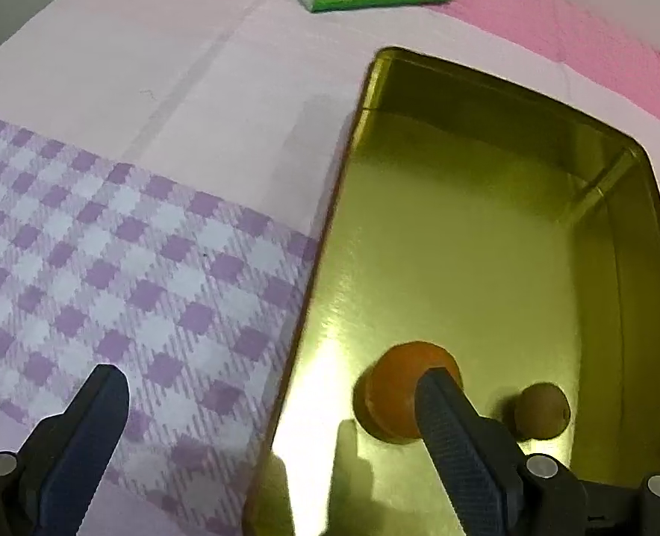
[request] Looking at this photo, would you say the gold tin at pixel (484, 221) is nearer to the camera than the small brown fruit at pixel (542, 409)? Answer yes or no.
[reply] no
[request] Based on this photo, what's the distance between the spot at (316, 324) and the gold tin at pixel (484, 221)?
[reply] 10.8 centimetres
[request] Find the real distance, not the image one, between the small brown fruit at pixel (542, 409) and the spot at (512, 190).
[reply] 12.9 centimetres
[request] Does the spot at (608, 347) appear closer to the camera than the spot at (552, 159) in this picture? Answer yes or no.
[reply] yes
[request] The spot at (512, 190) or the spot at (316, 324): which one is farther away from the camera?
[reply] the spot at (512, 190)
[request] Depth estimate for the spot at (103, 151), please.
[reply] 22.0 centimetres
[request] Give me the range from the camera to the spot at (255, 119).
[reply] 24.4 centimetres
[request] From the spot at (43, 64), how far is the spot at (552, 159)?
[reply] 34.1 centimetres
